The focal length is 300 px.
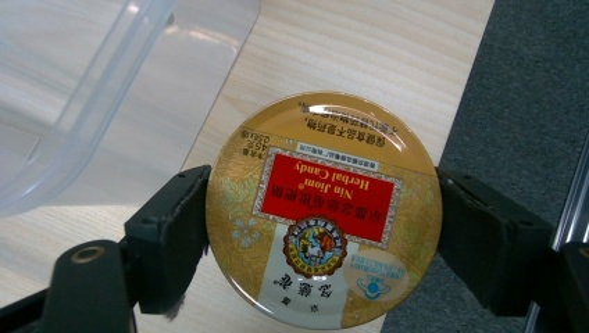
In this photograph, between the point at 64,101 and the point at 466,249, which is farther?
the point at 64,101

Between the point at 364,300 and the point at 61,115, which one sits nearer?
the point at 364,300

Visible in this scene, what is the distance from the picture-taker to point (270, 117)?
7.9cm

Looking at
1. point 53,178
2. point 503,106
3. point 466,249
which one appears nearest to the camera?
point 466,249

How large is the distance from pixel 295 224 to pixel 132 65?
188 mm

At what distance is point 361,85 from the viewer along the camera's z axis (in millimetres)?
203

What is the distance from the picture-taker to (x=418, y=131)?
19.9 centimetres

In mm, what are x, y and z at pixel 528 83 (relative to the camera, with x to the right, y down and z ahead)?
(691, -243, 882)

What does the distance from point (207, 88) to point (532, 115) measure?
100.5 cm

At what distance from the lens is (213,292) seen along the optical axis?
0.182 m

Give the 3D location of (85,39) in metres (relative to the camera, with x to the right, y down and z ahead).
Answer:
(-0.144, -0.088, 0.207)

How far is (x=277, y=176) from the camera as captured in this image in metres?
0.077

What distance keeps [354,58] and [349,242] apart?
16.2 cm

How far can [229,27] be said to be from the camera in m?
0.209

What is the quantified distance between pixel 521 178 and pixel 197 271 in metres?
0.953

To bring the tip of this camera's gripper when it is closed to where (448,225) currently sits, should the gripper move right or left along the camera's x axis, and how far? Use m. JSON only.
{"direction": "right", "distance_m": 0.032}

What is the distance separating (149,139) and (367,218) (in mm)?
167

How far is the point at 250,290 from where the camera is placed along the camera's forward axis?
0.249ft

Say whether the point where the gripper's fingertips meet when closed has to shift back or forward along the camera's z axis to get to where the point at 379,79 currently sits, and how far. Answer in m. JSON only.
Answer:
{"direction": "forward", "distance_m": 0.092}

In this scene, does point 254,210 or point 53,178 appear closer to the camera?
point 254,210

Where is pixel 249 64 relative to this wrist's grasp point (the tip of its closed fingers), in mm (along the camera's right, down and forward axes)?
(-39, -76, 93)

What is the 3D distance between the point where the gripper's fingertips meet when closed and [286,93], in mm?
106

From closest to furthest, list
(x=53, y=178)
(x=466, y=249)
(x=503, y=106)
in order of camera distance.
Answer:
(x=466, y=249) < (x=53, y=178) < (x=503, y=106)

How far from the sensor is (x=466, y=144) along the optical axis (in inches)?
33.67

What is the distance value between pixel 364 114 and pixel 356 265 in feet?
0.127

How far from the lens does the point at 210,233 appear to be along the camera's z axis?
7.8 centimetres

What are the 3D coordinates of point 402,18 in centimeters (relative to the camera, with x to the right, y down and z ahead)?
(7.6, -10.4, 21.1)
